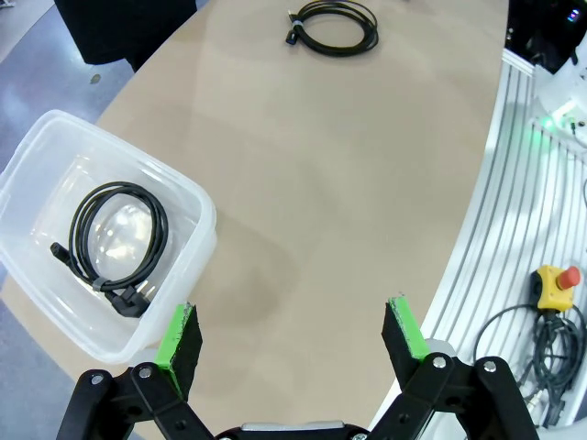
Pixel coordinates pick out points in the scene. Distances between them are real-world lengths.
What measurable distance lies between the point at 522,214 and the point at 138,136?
0.745m

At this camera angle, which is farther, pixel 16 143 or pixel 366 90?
pixel 16 143

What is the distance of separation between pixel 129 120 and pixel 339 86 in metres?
0.349

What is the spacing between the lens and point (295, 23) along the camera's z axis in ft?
1.688

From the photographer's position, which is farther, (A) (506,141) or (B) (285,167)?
(A) (506,141)

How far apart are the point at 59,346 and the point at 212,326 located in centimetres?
25.4

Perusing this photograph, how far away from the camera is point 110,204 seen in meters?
0.439

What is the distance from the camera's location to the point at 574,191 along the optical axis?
0.591m

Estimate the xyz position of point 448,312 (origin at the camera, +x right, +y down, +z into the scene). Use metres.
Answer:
(0.279, 0.154, 0.534)

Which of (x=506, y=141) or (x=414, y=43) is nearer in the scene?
(x=414, y=43)

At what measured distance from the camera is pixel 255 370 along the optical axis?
14.82 inches

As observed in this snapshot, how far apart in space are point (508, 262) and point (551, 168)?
0.945 ft

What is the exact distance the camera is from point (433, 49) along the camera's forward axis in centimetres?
51.9

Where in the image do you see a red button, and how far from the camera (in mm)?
(571,277), 432 mm

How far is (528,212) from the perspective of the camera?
58.0cm

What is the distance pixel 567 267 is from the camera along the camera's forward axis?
542 millimetres

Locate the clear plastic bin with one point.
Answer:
(197, 206)

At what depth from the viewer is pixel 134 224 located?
1.412 feet

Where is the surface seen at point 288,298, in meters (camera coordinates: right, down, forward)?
(-0.005, 0.089, 0.401)
